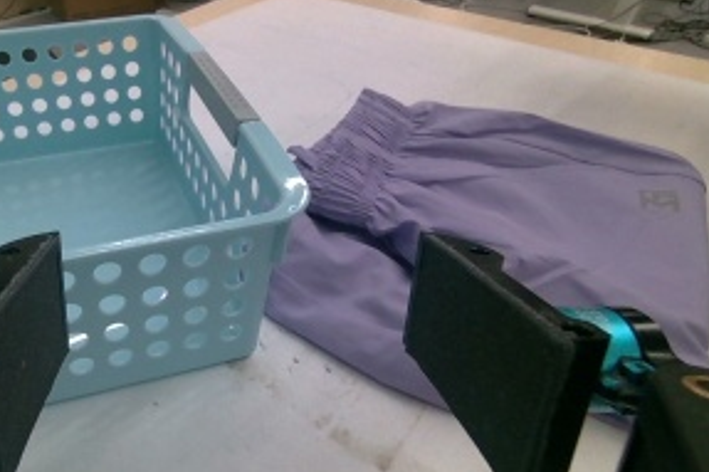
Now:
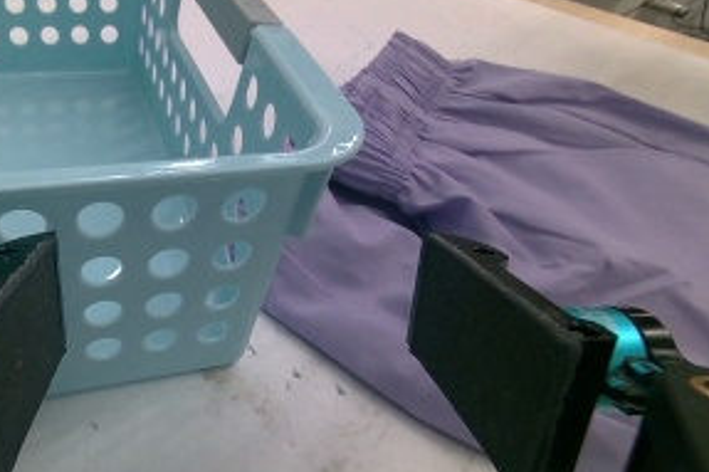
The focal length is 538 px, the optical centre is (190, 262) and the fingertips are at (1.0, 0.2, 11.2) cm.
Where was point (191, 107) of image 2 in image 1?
[204, 173]
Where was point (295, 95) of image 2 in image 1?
[267, 172]
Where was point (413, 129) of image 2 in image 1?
[380, 168]
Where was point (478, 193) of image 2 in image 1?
[425, 216]
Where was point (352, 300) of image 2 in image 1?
[333, 304]
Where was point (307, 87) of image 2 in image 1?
[274, 167]
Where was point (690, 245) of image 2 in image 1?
[607, 241]
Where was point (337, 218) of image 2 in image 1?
[318, 244]
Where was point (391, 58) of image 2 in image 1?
[360, 112]
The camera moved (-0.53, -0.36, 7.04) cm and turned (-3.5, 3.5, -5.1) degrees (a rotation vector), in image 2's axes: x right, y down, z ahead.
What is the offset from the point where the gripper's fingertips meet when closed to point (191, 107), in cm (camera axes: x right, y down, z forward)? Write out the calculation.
Match in image 1: (204, 173)
Lens distortion: small
Corrected for the turn = (204, 173) rotated by (3.5, -3.5, 5.1) degrees = (181, 139)
Shift in y = 139 − 107 = 32 px
Pixels from centre = 139 − 262 = -123 px
Depth = (focal length × move down − pixels from centre × move ahead) ÷ shift = (538 × (-0.36) − (-123) × 7.04) ÷ 32 = (-193.68 − (-865.92)) ÷ 32 = 672.24 ÷ 32 = 21.0 cm
Right of the camera = (x − centre x) × depth ÷ focal length = (191 − 190) × 21.0 ÷ 538 = 0.0 cm
Down from the camera = (y − centre y) × depth ÷ focal length = (107 − 262) × 21.0 ÷ 538 = -6.1 cm
Offset = (right, down, depth) − fingertips = (0.0, -6.1, 21.0) − (1.0, 0.2, 11.2) = (-1.0, -6.3, 9.8) cm
Would closing now pinch that exact spot? no
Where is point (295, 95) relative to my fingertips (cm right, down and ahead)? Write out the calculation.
Match in image 1: (267, 172)
Lens distortion: small
Corrected for the turn = (267, 172) rotated by (3.5, -3.5, 5.1) degrees = (244, 144)
Shift in x = 244 − 295 = -51 px
Pixels from centre = 244 − 190 = 54 px
Depth = (focal length × move right − pixels from centre × move ahead) ÷ shift = (538 × (-0.53) − 54 × 7.04) ÷ (-51) = (-285.14 − 380.16) ÷ (-51) = -665.3 ÷ (-51) = 13.0 cm
Right of the camera = (x − centre x) × depth ÷ focal length = (295 − 190) × 13.0 ÷ 538 = 2.5 cm
Down from the camera = (y − centre y) × depth ÷ focal length = (95 − 262) × 13.0 ÷ 538 = -4.0 cm
Offset = (right, down, depth) − fingertips = (2.5, -4.0, 13.0) − (1.0, 0.2, 11.2) = (1.5, -4.2, 1.8) cm
Would closing now pinch that exact spot? no
